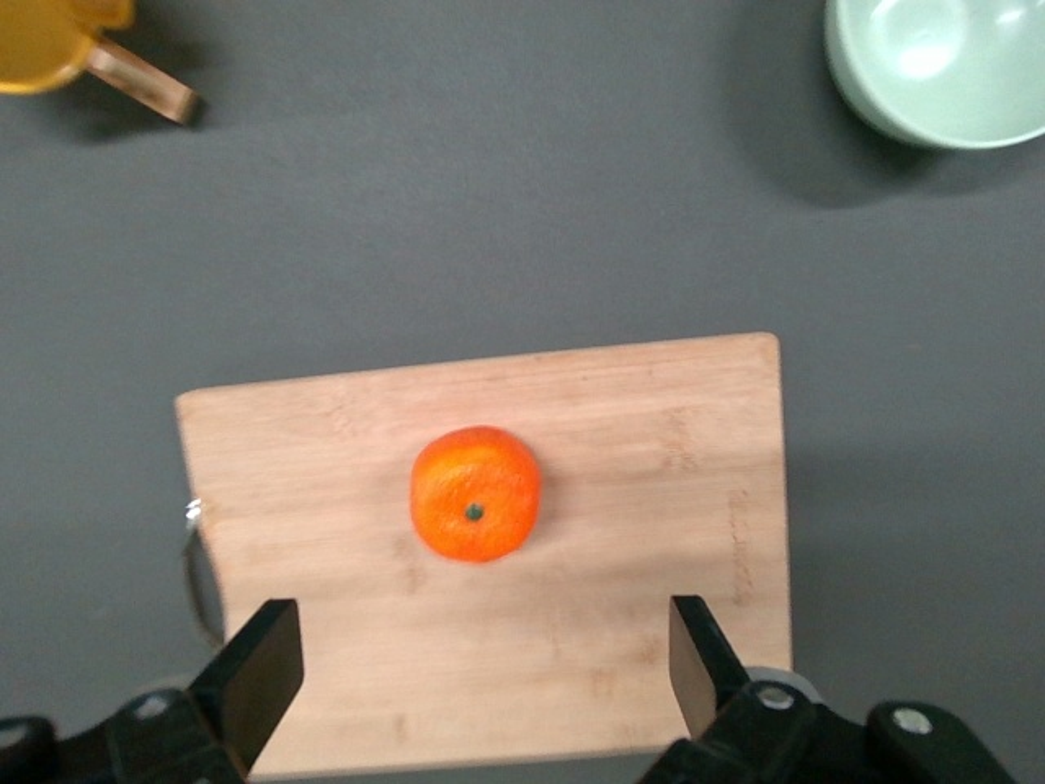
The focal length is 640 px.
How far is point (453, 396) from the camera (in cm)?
34.6
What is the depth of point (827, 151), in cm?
33.5
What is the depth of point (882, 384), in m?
0.354
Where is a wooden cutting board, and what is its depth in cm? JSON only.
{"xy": [528, 654], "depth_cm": 36.8}
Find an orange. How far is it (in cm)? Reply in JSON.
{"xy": [477, 474], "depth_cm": 29.7}
